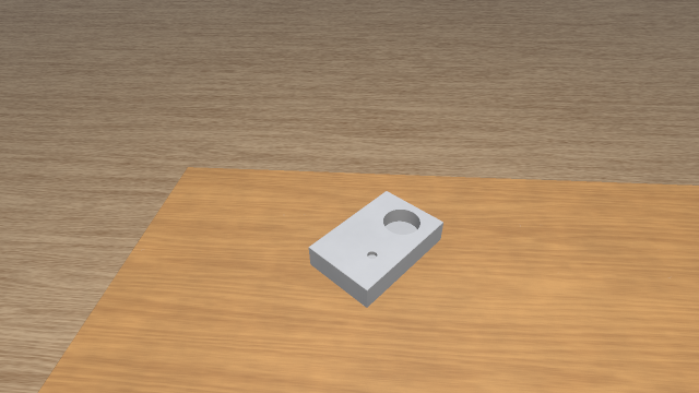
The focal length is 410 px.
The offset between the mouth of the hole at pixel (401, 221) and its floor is 0.02 m.
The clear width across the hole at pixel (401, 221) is 0.05 m.
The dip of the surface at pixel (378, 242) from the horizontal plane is 0°.
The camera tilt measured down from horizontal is 40°.
